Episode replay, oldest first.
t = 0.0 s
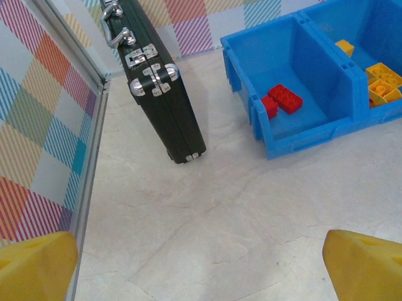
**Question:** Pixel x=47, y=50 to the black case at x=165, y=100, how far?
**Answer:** 0.394 m

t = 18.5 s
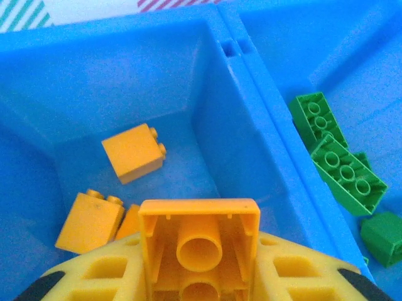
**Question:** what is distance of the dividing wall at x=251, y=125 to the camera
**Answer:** 0.133 m

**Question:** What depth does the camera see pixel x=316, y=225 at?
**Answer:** 0.113 m

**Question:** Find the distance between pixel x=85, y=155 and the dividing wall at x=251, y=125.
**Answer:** 0.154 m

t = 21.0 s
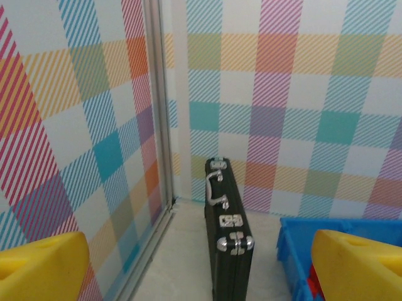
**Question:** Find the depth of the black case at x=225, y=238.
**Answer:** 0.422 m

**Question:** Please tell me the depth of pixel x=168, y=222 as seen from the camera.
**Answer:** 0.769 m

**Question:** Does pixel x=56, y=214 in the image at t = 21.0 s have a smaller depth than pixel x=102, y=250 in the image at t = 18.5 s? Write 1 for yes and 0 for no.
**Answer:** 0

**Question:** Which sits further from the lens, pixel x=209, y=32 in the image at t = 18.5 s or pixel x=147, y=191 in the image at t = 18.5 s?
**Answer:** pixel x=147, y=191 in the image at t = 18.5 s

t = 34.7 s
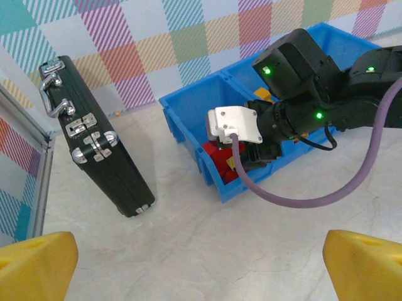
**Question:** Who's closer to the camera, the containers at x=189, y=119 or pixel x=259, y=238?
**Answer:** pixel x=259, y=238

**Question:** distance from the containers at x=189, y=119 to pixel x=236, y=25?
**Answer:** 0.272 m

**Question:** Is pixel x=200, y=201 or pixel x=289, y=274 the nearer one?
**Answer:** pixel x=289, y=274

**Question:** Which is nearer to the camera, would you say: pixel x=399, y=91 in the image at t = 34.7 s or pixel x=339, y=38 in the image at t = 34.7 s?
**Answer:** pixel x=399, y=91 in the image at t = 34.7 s

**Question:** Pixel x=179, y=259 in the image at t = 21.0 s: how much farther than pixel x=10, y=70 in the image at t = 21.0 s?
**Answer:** 0.341 m

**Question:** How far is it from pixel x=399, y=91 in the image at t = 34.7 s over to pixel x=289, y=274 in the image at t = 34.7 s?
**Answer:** 0.298 m

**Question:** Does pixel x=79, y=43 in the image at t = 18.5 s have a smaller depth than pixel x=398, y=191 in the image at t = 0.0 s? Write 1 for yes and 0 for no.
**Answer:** 1

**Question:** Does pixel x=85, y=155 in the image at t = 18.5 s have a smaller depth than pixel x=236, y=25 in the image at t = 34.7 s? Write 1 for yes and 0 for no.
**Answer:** 1

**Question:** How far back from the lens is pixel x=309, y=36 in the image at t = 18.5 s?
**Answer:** 0.200 m

